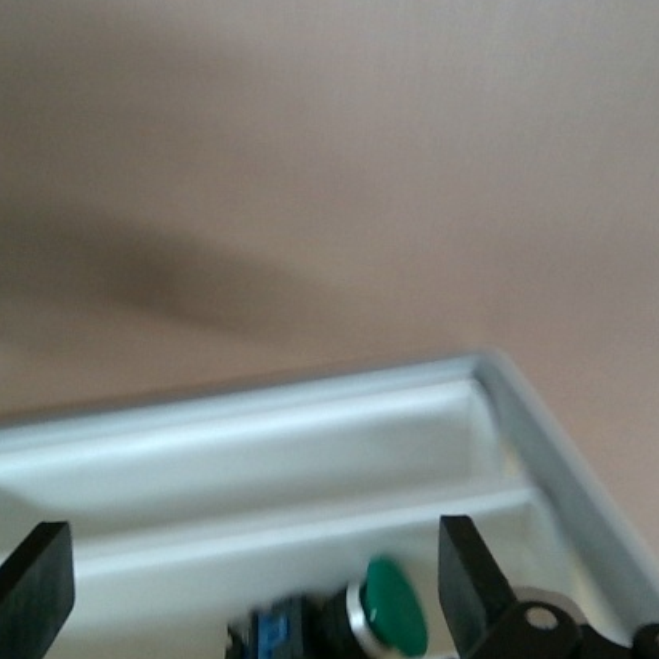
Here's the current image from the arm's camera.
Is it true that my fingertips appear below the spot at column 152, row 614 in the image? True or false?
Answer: False.
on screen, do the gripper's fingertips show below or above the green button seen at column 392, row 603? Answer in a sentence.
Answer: In the photo, the gripper's fingertips are above the green button seen at column 392, row 603.
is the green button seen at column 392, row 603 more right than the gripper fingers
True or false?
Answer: True.
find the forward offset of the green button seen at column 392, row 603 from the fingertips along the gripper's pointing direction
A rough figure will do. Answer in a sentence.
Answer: In the gripper's forward direction, the gap from the tips to the green button seen at column 392, row 603 measures 6 centimetres.
